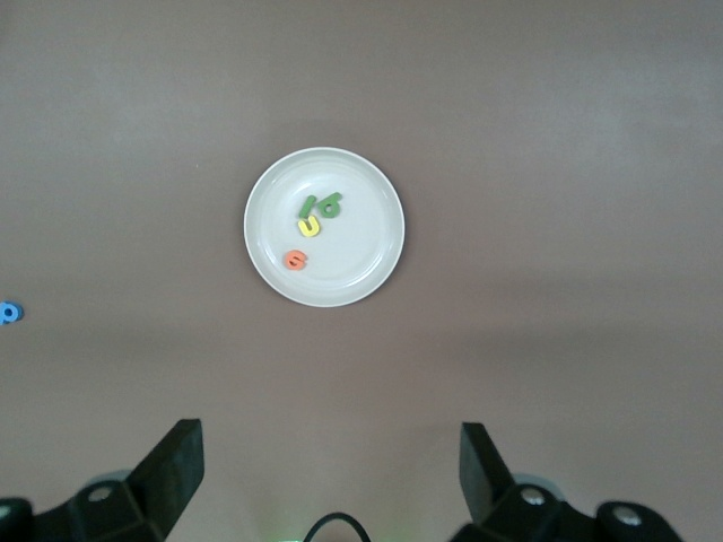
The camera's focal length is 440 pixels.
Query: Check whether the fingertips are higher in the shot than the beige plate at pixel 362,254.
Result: no
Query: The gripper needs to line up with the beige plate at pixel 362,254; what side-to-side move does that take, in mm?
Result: 12 mm right
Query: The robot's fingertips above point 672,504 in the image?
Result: yes
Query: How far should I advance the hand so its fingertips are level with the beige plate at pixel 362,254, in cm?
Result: 41.3 cm
